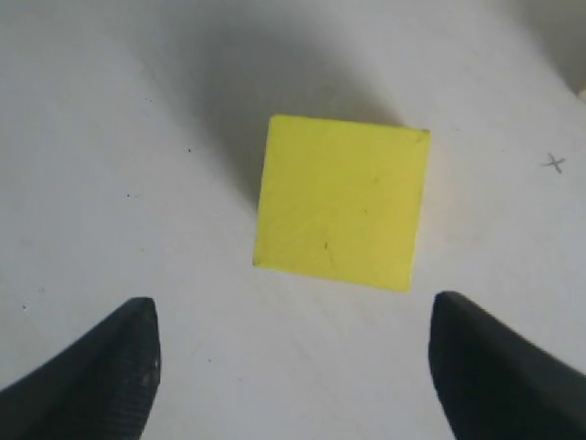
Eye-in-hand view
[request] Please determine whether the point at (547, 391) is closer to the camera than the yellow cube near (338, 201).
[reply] yes
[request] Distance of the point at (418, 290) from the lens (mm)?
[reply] Approximately 235 millimetres.
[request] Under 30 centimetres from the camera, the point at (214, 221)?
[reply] yes
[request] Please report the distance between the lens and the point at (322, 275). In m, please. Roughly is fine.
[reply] Somewhere near 0.18 metres.
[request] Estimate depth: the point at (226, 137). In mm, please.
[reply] I'd estimate 248 millimetres.
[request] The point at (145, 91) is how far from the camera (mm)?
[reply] The point at (145, 91) sits about 255 millimetres away.
